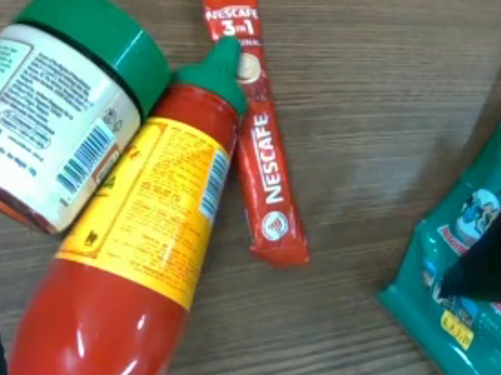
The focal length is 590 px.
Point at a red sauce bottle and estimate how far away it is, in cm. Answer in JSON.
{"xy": [99, 332], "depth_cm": 21.0}
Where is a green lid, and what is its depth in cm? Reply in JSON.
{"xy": [66, 10], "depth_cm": 22.6}
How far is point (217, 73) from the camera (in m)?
0.28
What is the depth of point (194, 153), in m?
0.25
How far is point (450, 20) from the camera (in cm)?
39.4
